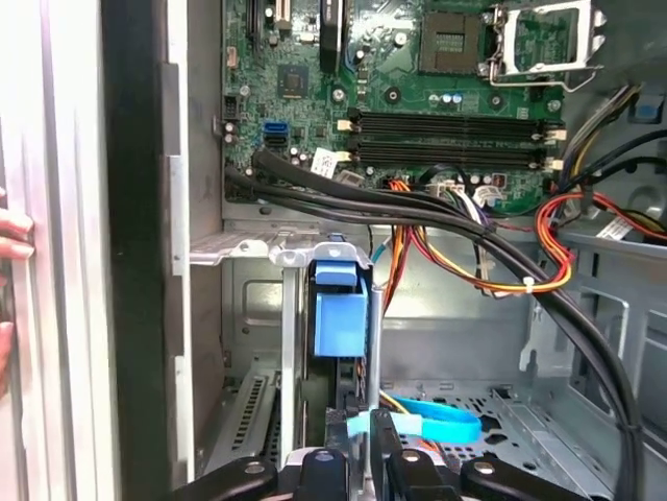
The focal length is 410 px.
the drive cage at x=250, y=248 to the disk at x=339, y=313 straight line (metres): 0.045
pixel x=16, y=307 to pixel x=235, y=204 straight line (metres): 0.198
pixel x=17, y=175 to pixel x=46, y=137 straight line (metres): 0.038
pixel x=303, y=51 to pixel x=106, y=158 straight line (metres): 0.190
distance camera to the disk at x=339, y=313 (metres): 0.170
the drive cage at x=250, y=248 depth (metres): 0.165
